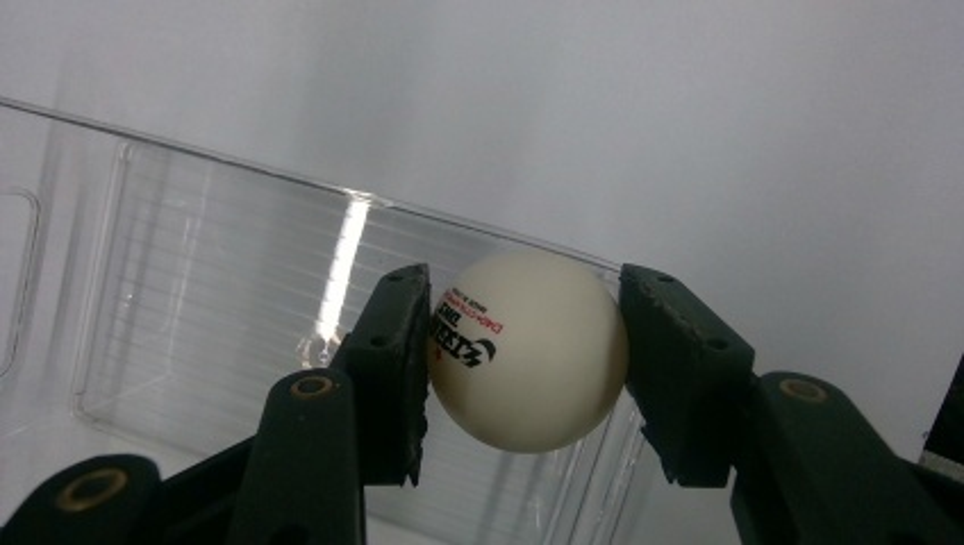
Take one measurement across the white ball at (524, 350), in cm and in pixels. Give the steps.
Real size ≈ 3.3 cm
Edges: (430, 350), (626, 350)
Apparent size = 626 - 430 = 196 px
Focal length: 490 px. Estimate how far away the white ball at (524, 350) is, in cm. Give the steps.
Depth = focal length × real size / apparent size = 490 × 3.3 / 196 = 8.2 cm
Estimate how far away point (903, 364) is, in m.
0.209
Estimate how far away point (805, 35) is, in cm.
20.1
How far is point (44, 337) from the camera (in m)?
0.259
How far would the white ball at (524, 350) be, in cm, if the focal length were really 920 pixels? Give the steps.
Depth = focal length × real size / apparent size = 920 × 3.3 / 196 = 15.5 cm
